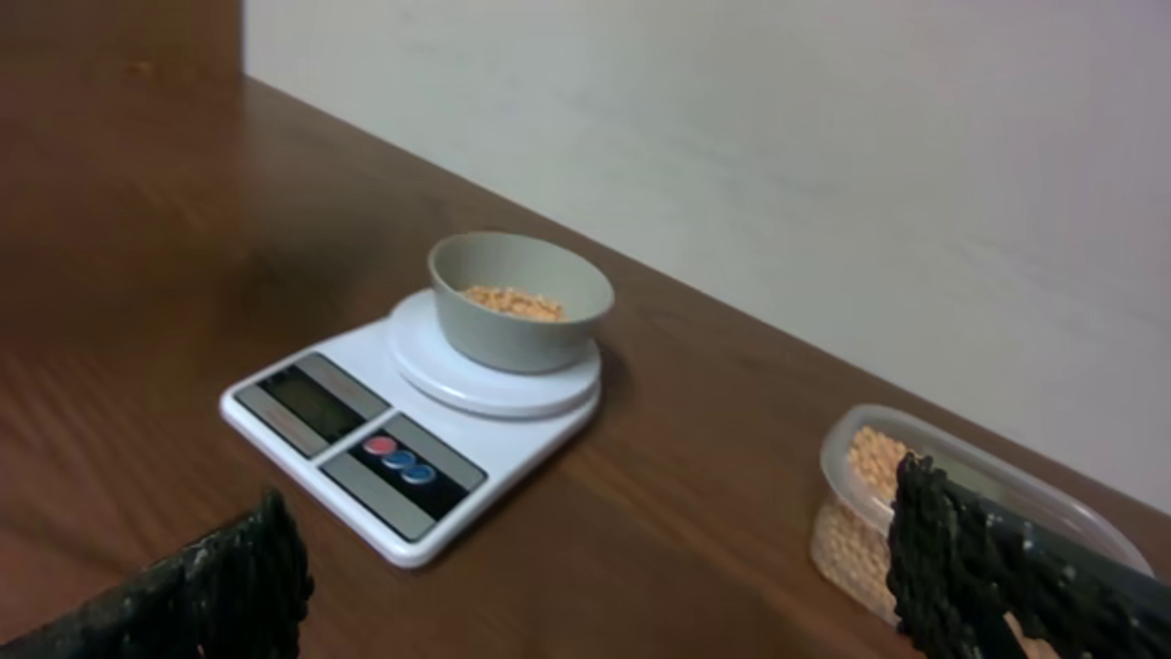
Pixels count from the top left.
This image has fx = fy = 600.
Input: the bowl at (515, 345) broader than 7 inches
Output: no
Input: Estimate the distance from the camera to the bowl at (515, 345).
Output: The bowl at (515, 345) sits about 13.6 inches away.
